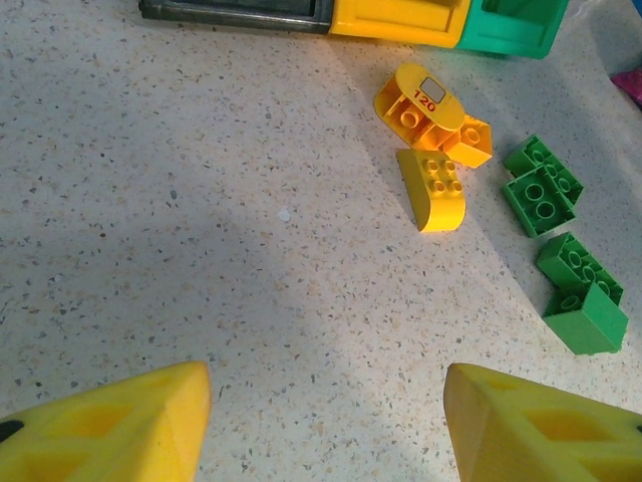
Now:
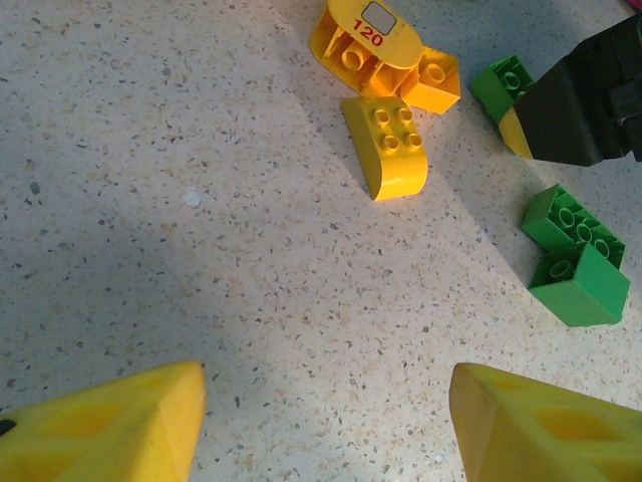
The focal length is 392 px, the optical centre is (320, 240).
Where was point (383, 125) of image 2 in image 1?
[433, 172]
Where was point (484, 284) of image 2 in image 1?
[505, 310]
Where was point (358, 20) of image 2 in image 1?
[417, 90]
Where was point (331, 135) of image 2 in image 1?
[388, 176]
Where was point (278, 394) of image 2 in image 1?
[343, 376]
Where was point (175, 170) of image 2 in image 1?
[272, 191]
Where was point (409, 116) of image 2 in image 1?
[453, 168]
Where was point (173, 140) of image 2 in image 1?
[271, 168]
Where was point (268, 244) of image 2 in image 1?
[339, 257]
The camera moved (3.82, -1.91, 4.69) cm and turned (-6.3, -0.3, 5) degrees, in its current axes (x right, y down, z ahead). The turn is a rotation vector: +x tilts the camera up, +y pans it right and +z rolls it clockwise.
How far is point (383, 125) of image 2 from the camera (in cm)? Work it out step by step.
Match in image 1: (433, 172)
Lens distortion: small
Without the rotation = (433, 172) rotated by (6.3, 0.3, -5) degrees = (430, 116)
Shift in x = 430 - 383 = 47 px
Pixels from centre = 430 - 320 = 110 px
Depth = (focal length * move right - pixels from centre * move ahead) / shift = (392 * 3.82 - 110 * 4.69) / 47 = (1497.44 - 515.9) / 47 = 981.54 / 47 = 20.9 cm
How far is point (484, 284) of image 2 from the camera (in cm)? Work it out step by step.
Match in image 1: (505, 310)
Lens distortion: small
Without the rotation = (505, 310) rotated by (6.3, 0.3, -5) degrees = (509, 250)
Shift in y = 250 - 284 = -34 px
Pixels from centre = 250 - 240 = 10 px
Depth = (focal length * move down - pixels from centre * move ahead) / shift = (392 * (-1.91) - 10 * 4.69) / (-34) = (-748.72 - 46.9) / (-34) = -795.62 / (-34) = 23.4 cm
